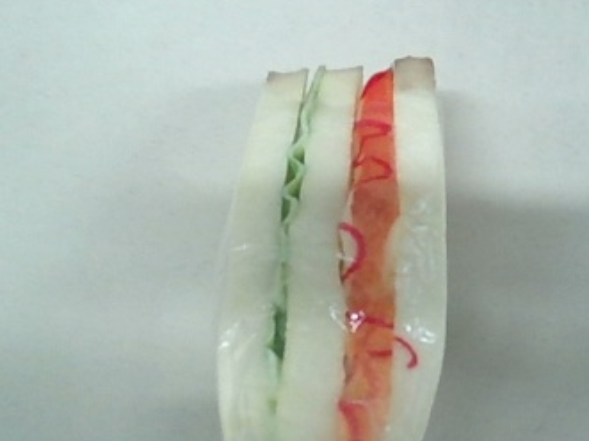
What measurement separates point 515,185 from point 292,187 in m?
0.108

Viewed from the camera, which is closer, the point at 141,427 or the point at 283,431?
the point at 283,431

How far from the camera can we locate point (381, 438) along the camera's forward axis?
125 millimetres

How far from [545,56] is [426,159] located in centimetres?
9.8

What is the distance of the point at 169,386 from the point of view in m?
0.257

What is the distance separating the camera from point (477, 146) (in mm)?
230

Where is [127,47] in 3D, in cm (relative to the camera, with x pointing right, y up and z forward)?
(-5.3, 5.5, 23.4)

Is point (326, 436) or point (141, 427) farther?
point (141, 427)

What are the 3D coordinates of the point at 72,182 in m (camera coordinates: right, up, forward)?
(-0.074, 0.012, 0.244)

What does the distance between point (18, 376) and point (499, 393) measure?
0.177 meters

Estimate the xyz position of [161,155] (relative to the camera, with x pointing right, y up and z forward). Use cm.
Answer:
(-4.4, 2.1, 24.0)

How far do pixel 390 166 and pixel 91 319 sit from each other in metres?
0.147

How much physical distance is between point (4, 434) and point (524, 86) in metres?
0.226

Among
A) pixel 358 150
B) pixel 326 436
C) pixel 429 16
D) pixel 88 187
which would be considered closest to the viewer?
pixel 326 436

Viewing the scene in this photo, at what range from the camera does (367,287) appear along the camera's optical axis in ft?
0.441

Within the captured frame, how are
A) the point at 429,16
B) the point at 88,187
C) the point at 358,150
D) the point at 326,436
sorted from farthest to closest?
the point at 88,187
the point at 429,16
the point at 358,150
the point at 326,436

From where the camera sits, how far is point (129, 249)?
247mm

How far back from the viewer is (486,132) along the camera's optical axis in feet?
0.749

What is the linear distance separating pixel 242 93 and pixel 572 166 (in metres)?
0.113

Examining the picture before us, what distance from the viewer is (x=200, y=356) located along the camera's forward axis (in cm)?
25.3

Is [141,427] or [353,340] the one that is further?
[141,427]

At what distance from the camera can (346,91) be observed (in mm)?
172

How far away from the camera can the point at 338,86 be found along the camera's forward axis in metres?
0.174
